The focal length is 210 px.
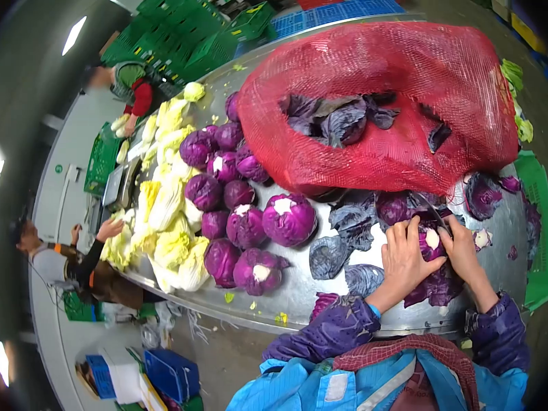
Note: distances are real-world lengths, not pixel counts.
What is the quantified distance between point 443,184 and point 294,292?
425 millimetres

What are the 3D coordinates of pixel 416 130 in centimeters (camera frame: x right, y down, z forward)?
(32.9, -17.5, 38.5)

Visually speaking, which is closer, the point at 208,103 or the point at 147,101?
the point at 208,103

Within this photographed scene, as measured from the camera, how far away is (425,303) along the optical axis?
1.084 ft

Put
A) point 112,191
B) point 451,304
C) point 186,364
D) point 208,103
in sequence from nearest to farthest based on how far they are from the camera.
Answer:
point 451,304
point 208,103
point 112,191
point 186,364

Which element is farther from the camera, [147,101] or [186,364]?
[186,364]

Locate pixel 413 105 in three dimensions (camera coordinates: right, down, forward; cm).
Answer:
(38.3, -27.5, 43.9)

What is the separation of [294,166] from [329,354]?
0.356 metres

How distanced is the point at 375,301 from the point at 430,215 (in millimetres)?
188

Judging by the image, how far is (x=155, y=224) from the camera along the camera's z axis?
1.852 ft

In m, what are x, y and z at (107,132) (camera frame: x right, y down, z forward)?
(-1.456, -0.653, 1.349)

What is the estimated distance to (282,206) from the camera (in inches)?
17.41

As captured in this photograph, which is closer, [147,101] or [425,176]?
[425,176]

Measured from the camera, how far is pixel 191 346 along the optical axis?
55.72 inches

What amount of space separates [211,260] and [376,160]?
1.443ft

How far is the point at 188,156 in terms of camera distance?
1.915 feet

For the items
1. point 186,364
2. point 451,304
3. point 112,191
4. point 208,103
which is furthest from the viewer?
point 186,364

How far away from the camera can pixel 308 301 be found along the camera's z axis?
0.464m

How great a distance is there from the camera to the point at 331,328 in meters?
0.284

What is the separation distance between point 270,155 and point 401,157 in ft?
1.003

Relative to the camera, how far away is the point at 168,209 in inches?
22.42

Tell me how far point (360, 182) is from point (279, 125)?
20.3cm

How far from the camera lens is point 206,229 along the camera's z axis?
1.889 feet
